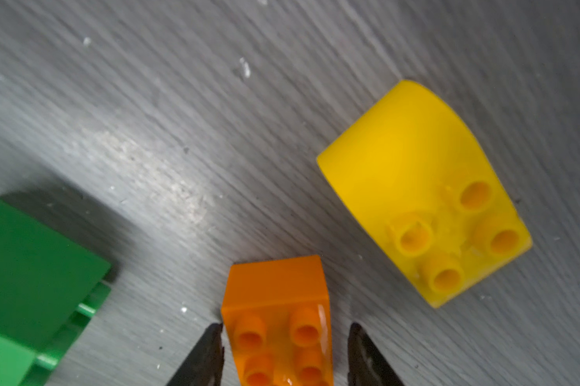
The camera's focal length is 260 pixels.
Please say distance from gripper finger tip until the orange brick near 275,303. Report lengths in inches. -> 1.1 in
